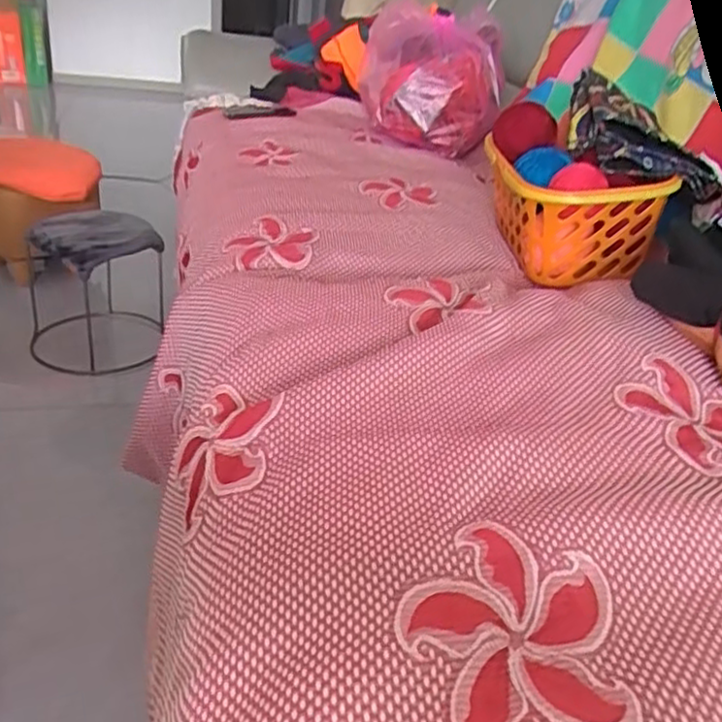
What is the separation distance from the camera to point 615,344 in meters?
0.689

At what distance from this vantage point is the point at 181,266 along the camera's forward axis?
1.164 metres

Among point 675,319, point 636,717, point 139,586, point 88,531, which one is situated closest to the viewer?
point 636,717

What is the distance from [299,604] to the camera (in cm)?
41.9

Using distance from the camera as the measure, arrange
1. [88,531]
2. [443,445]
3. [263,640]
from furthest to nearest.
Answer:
[88,531] > [443,445] > [263,640]

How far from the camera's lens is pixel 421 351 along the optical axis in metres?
0.656

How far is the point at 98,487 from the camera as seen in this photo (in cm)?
122.5

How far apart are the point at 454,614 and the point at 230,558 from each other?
0.517ft

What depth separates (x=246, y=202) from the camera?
3.980ft

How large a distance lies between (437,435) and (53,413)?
1017 mm

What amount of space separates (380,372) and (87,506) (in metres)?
0.809

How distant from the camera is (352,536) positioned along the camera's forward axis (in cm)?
45.6

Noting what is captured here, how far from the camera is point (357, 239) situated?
98.5 cm

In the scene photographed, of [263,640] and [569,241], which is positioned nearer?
[263,640]

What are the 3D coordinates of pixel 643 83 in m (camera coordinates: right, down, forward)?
(0.563, -0.552, 1.388)

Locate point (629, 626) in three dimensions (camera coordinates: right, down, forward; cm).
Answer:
(15.3, 15.1, 39.8)

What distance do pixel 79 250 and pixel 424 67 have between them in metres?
0.803

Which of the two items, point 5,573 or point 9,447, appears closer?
point 5,573

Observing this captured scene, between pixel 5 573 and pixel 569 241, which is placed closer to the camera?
pixel 569 241

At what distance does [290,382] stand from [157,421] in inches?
14.19

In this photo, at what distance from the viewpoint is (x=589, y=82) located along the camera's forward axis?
102.1 cm

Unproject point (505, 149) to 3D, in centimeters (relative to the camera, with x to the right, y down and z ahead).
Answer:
(21.1, -30.9, 102.3)

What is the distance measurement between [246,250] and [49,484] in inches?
25.23
